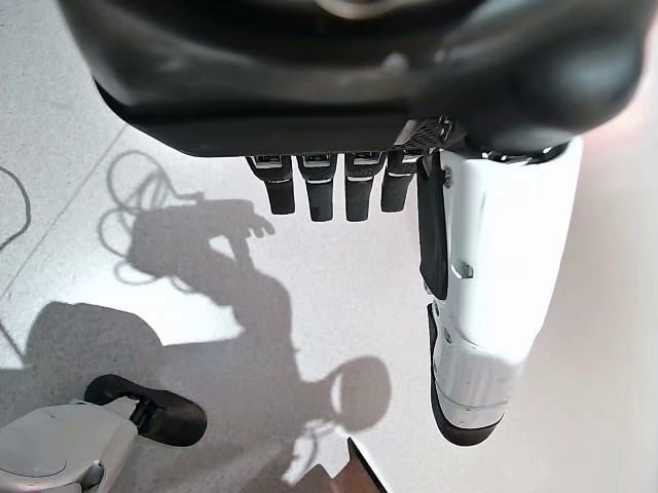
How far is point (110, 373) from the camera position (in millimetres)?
506

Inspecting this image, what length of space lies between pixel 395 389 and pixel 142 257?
1.835ft

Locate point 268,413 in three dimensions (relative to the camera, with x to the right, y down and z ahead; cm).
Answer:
(-12.5, 30.9, 60.0)

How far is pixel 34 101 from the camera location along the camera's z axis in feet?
1.686

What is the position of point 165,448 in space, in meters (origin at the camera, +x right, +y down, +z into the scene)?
(-0.271, 0.324, 0.523)

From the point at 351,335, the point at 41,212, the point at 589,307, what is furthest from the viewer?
the point at 589,307

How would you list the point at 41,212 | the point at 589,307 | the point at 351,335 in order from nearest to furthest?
the point at 41,212, the point at 351,335, the point at 589,307

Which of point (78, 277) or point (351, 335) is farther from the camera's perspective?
point (351, 335)

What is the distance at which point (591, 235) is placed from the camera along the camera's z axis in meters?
1.108

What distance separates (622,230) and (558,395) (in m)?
0.662

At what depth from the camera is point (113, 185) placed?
53.7cm

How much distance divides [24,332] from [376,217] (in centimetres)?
62.9

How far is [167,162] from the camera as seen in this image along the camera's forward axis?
573 millimetres

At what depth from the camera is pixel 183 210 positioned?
1.891ft

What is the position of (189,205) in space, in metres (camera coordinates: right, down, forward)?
(-0.258, -0.062, 0.582)

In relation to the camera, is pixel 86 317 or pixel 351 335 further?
pixel 351 335

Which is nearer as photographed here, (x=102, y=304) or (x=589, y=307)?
(x=102, y=304)

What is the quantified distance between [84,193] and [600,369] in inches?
56.15

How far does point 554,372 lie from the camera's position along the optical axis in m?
0.963

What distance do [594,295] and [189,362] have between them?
1.204 meters

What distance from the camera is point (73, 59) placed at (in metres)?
0.545

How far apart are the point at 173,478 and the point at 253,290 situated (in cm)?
31.3

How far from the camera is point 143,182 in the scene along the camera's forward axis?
0.555 metres
